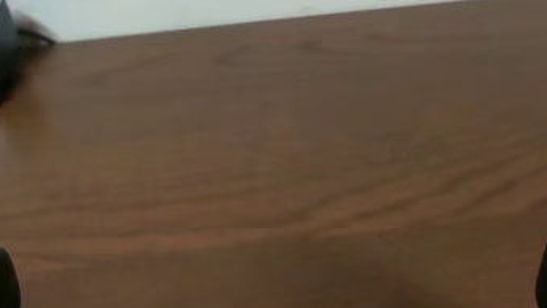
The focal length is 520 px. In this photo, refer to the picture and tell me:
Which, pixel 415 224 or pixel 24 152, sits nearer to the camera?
pixel 415 224

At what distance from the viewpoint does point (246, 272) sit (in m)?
0.309

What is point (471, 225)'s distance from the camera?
0.325 m

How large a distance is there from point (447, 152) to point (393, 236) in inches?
3.83

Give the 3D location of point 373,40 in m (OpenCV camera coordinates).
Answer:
(0.106, -0.120, 0.540)

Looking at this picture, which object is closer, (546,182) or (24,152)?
(546,182)

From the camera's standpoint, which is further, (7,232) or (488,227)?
(7,232)

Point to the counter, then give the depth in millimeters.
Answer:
(321, 189), 362 millimeters

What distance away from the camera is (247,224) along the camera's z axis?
34.0cm

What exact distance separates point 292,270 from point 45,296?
0.144 meters

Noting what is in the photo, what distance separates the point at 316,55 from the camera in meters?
0.522

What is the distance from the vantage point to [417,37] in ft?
1.774

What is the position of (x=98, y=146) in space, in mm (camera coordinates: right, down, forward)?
(-143, -7, 423)

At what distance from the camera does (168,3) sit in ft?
1.908

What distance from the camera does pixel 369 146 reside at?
0.396m

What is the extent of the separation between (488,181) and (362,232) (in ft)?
0.326

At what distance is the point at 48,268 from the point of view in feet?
1.056

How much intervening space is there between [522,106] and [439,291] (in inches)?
8.31
